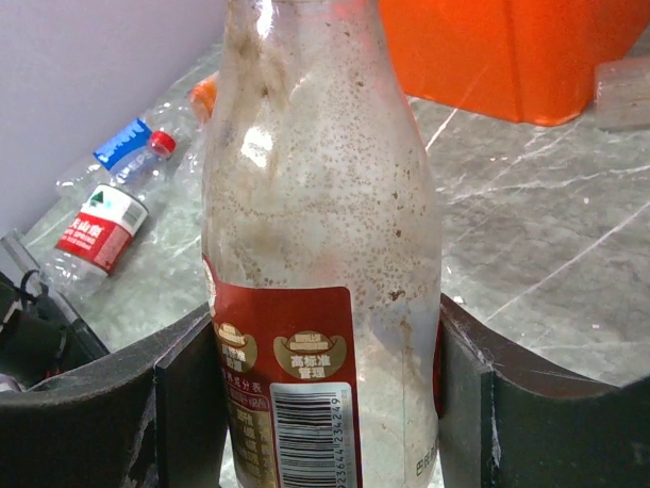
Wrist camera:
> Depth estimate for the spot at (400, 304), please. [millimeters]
99
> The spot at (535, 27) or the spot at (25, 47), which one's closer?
spot at (535, 27)
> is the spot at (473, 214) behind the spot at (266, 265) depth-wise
yes
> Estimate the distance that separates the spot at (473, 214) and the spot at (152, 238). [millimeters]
381
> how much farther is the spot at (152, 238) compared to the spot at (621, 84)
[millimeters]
227
